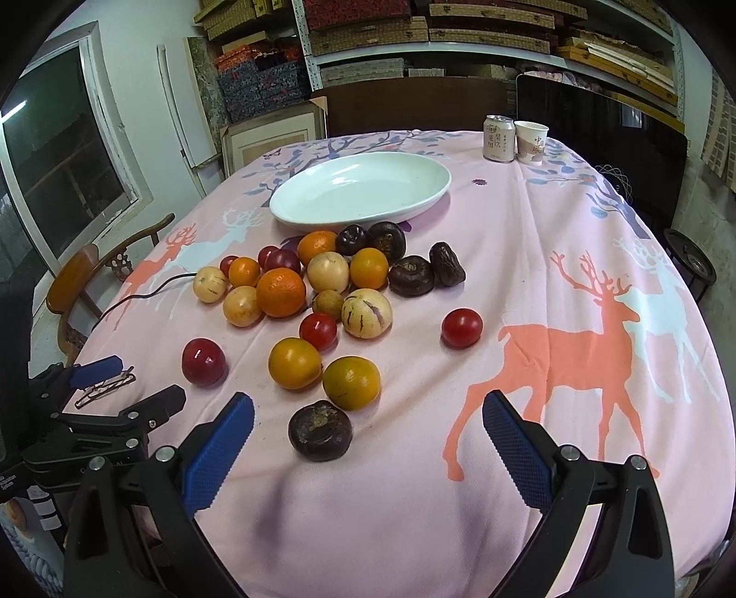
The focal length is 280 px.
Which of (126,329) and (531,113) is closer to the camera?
(126,329)

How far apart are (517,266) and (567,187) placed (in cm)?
27.0

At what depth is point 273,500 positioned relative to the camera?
0.480 ft

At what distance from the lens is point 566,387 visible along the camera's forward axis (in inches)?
6.66

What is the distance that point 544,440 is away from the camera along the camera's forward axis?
71 mm

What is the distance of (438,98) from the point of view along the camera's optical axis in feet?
3.064

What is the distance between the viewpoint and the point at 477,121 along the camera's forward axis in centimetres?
96.1

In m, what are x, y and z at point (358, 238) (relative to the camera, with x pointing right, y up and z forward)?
(-0.011, 0.071, 0.258)

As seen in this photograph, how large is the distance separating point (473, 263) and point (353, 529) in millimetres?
254

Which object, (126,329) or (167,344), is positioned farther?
(126,329)

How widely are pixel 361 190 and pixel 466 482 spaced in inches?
15.61

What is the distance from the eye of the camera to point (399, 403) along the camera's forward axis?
188 mm

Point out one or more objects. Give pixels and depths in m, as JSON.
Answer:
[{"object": "lone red fruit", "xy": [461, 326], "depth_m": 0.199}, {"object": "dark wrinkly fruit", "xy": [321, 430], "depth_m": 0.162}]

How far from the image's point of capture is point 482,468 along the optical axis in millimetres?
145

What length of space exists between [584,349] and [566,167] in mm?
446

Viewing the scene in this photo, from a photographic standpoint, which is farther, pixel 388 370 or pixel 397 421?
pixel 388 370

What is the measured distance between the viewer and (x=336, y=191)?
0.417 metres

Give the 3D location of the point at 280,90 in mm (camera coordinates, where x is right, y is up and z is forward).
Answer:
(-473, 1186, 1098)
